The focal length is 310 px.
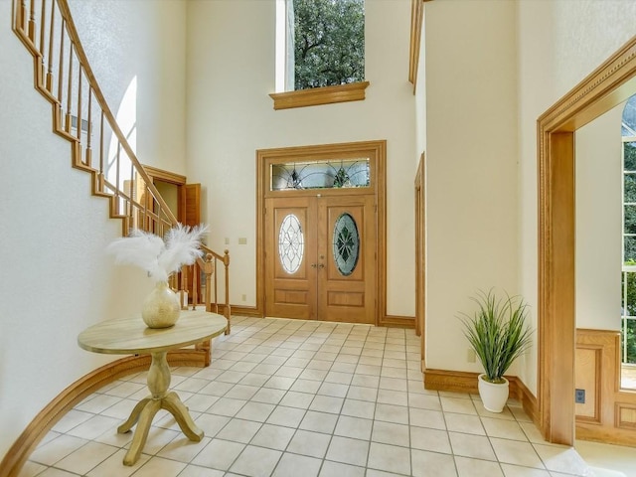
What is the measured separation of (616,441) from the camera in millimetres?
2580

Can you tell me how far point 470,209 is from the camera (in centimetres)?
259

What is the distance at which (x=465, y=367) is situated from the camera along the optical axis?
2.62 m

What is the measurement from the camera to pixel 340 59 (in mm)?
5137

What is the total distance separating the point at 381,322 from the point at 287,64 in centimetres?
454

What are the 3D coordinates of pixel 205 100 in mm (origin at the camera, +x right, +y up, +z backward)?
(-1966, 2399, -5414)

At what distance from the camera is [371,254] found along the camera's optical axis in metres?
4.66

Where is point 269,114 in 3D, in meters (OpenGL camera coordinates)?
(-0.79, 2.03, -5.09)

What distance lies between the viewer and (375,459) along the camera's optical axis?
179cm

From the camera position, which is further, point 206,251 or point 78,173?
point 206,251

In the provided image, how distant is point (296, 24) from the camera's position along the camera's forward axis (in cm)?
547

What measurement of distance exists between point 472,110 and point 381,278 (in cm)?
262

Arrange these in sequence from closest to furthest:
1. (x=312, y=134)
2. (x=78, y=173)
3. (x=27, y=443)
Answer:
(x=27, y=443), (x=78, y=173), (x=312, y=134)

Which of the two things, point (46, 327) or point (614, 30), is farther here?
point (46, 327)

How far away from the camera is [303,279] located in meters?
4.94

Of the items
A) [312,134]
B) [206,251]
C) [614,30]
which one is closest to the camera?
[614,30]

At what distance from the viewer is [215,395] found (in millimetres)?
2539

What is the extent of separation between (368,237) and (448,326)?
220 cm

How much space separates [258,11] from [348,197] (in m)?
3.48

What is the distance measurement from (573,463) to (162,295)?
260cm

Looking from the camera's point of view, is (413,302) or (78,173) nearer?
(78,173)

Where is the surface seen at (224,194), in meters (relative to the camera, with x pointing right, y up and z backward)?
(-1.60, 0.76, -5.30)

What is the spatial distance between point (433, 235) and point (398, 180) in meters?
2.05
